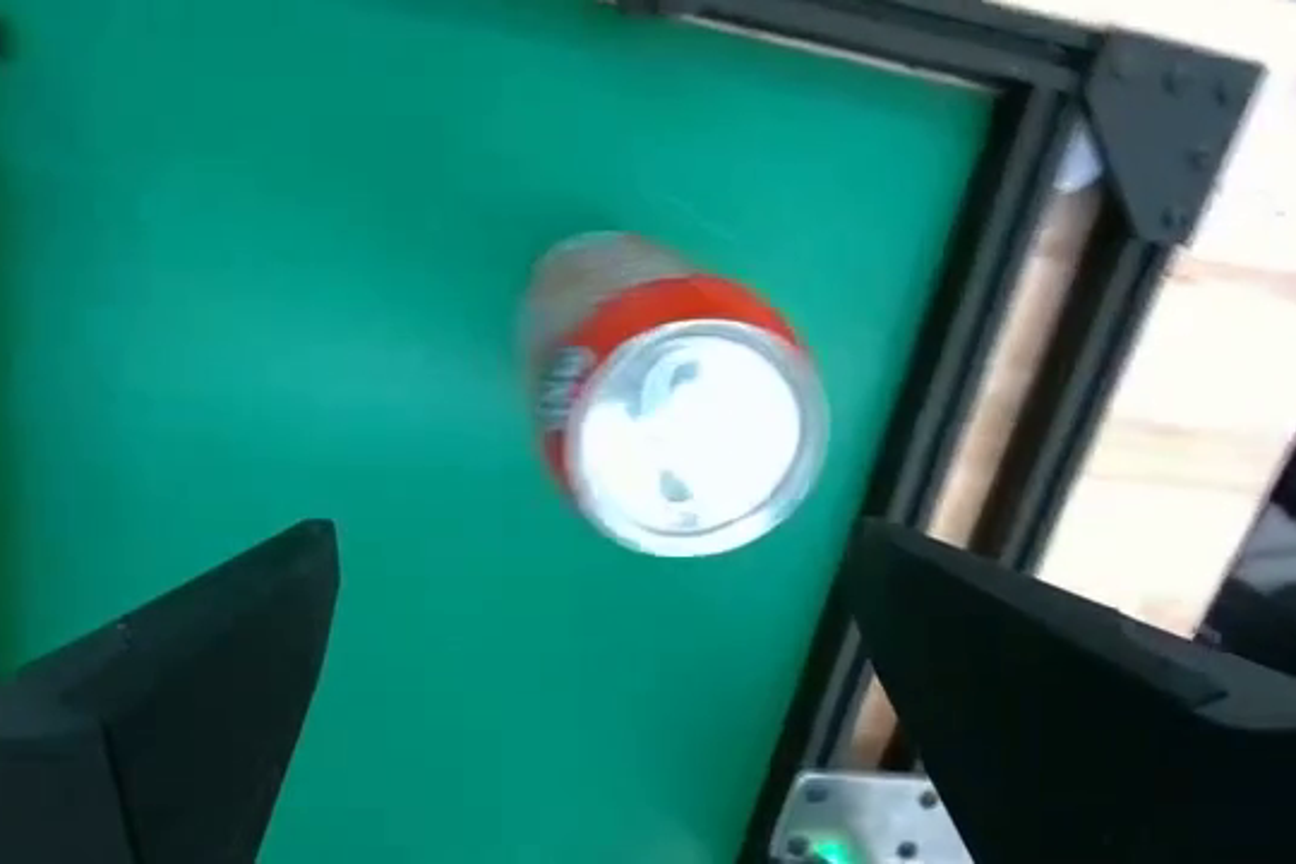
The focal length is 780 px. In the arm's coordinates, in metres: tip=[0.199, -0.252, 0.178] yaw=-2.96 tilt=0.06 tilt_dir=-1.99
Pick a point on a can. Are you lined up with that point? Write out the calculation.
Can: at (673, 430)
Going straight down, the gripper lands at: (574, 429)
Offset right in the image ≈ 0.021 m
Offset up in the image ≈ -0.002 m
Image right, in the arm's axes = (cos(yaw), sin(yaw)) = (cos(-2.96), sin(-2.96)) = (-0.984, -0.181)
Image up, in the arm's axes = (-sin(yaw), cos(yaw)) = (0.181, -0.984)
Move = offset right × image right + offset up × image up = 0.021 × (-0.984, -0.181) + (-0.002) × (0.181, -0.984) = (-0.021, -0.002) m
Goal = tip + move = (0.199, -0.252) + (-0.021, -0.002) = (0.178, -0.254) m
Distance to move = √((-0.021)² + (-0.002)²) = 0.021 m
Lined up (within 0.02 m)? 0.021 ≥ 0.02, so no
